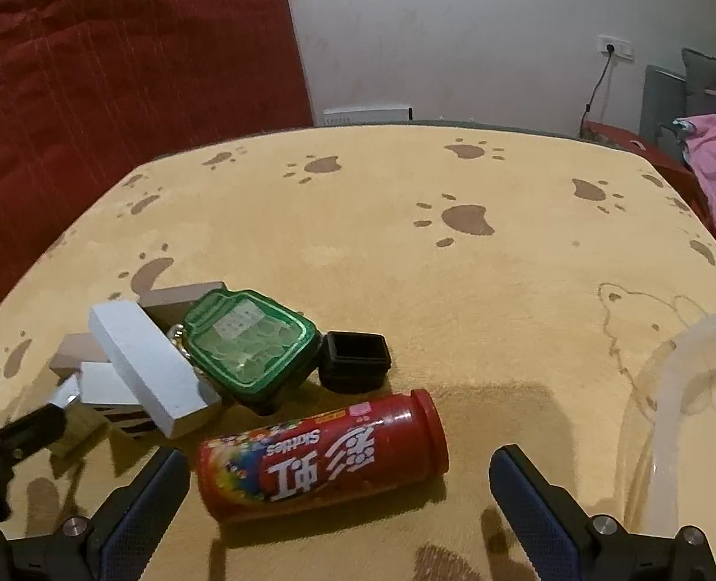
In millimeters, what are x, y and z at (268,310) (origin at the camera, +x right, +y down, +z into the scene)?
(-38, 8, 154)

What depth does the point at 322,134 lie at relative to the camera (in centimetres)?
43.6

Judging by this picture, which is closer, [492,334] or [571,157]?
[492,334]

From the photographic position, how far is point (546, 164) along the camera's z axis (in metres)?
0.326

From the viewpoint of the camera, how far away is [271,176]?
14.05 inches

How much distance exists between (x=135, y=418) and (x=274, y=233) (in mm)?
169

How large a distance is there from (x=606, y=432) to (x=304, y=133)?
0.455 m

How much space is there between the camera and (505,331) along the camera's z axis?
17.8 centimetres

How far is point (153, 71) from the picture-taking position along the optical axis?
56.4 centimetres

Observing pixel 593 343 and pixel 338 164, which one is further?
pixel 338 164

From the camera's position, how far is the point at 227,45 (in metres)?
0.823

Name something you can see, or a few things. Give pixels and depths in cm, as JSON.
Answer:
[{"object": "red candy can", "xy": [323, 458], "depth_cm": 11.3}]

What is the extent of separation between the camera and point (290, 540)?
4.47 inches

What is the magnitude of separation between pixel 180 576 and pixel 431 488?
0.110 meters

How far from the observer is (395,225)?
0.850 ft

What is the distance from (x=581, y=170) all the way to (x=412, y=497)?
356 millimetres

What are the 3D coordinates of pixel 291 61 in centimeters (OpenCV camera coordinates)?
(-25.5, -96.6, 129.1)

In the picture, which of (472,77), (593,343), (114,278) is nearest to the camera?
(593,343)
